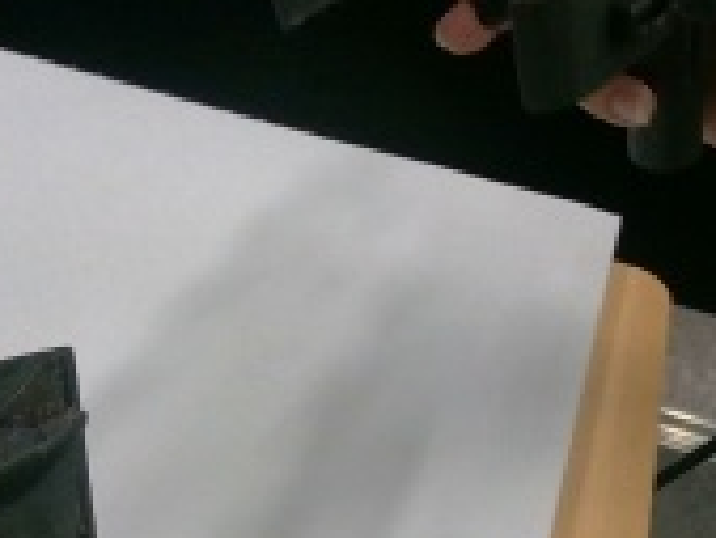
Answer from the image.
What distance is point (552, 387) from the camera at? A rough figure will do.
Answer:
Around 15 inches.
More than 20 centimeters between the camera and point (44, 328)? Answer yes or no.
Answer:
Yes.
